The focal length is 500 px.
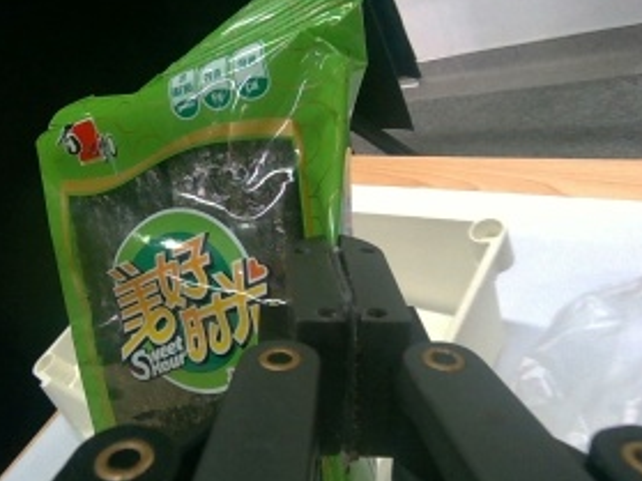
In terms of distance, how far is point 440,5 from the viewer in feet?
5.630

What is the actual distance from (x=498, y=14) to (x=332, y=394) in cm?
182.7

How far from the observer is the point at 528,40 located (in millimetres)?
1670

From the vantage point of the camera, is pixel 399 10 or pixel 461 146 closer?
pixel 461 146

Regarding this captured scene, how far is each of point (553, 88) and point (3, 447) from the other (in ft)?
5.672

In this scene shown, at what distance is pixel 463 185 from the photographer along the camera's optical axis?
1.462ft

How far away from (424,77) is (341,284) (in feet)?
6.345

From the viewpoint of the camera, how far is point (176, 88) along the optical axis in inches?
5.07

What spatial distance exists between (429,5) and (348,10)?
181.4 cm

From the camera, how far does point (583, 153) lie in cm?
128.5

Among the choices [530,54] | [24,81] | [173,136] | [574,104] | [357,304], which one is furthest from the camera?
[530,54]

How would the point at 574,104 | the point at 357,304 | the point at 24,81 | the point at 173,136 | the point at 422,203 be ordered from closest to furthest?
the point at 357,304, the point at 173,136, the point at 422,203, the point at 24,81, the point at 574,104

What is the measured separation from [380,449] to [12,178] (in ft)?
3.851

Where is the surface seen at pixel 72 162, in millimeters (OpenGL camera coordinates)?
(-71, 22, -138)

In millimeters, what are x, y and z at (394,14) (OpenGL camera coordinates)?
(245, 759, -1714)

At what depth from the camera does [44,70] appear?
3.414 feet

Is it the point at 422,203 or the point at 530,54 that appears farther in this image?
the point at 530,54

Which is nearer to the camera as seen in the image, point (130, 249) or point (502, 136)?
point (130, 249)

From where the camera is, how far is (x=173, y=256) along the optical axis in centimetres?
13.2

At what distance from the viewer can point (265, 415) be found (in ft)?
0.196

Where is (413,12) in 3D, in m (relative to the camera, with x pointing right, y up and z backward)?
(0.317, 0.793, -1.775)

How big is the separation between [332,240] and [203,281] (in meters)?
0.037

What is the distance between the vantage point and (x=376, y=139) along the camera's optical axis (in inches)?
58.32
